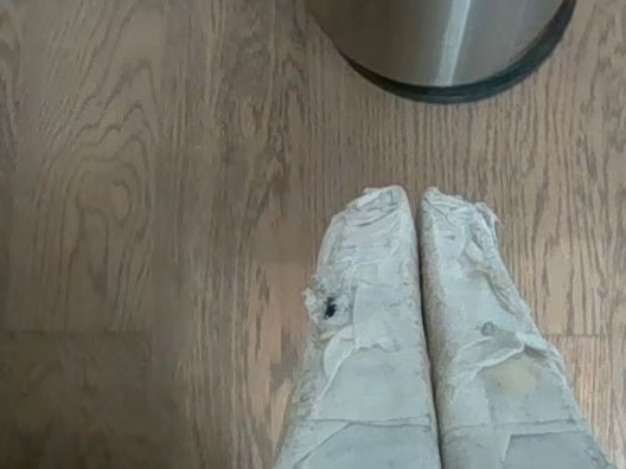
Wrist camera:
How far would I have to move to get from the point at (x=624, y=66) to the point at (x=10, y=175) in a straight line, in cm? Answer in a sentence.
A string stretched from the point at (x=624, y=66) to the point at (x=10, y=175) would measure 55.7 cm.
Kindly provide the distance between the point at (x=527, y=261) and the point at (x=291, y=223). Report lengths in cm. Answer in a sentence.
The 3D distance between the point at (x=527, y=261) and the point at (x=291, y=223) comes to 20.6 cm.
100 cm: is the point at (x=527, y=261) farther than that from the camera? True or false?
false
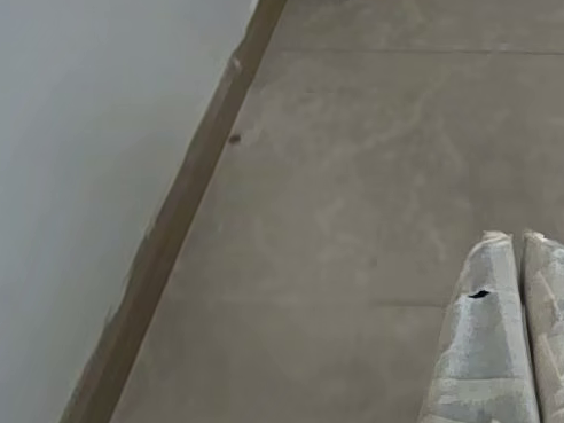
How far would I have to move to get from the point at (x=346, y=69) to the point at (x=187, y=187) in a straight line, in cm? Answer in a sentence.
A string stretched from the point at (x=346, y=69) to the point at (x=187, y=187) would measure 42.1 cm.
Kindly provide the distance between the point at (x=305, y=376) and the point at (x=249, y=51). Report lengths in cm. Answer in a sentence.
The 3D distance between the point at (x=305, y=376) and the point at (x=249, y=51) comes to 70.9 cm.
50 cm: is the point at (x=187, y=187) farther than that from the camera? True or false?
true
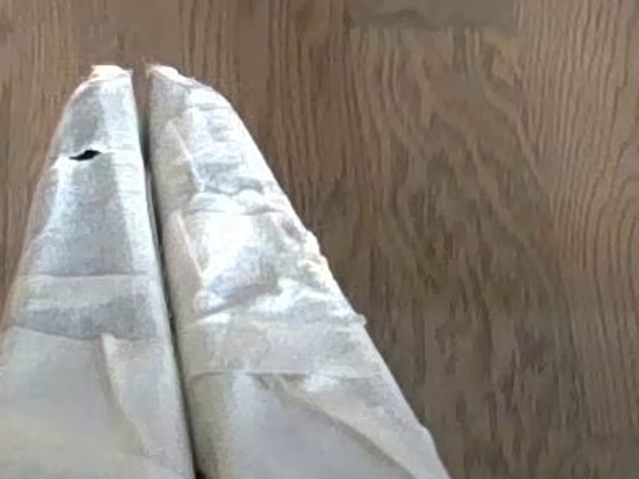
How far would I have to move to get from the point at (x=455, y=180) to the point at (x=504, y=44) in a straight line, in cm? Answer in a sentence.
A string stretched from the point at (x=455, y=180) to the point at (x=504, y=44) would measure 12.6 cm.
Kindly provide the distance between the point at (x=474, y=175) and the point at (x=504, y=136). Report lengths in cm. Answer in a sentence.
The 3D distance between the point at (x=474, y=175) and the point at (x=504, y=136) comes to 4.1 cm.
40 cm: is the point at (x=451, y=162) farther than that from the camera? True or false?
true
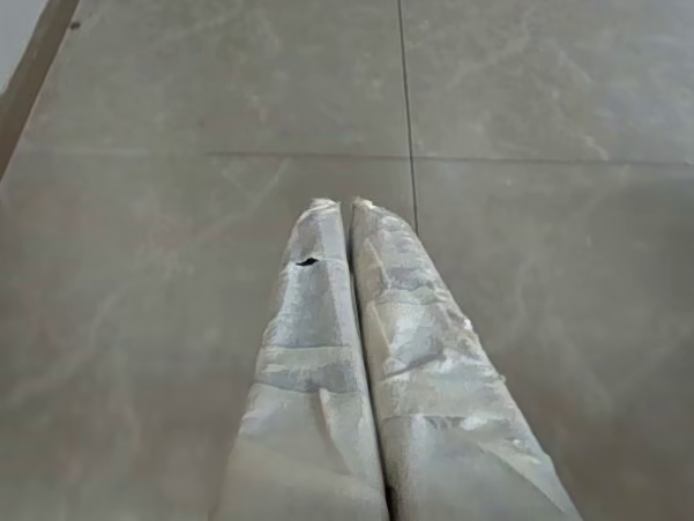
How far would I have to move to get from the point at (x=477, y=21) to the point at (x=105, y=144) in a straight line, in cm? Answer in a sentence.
A string stretched from the point at (x=477, y=21) to the point at (x=105, y=144) would measure 70.4 cm.
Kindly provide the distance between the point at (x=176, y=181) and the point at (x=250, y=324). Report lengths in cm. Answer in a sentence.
The 3D distance between the point at (x=176, y=181) and the point at (x=250, y=324) comes to 28.9 cm.
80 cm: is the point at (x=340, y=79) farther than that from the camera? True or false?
true
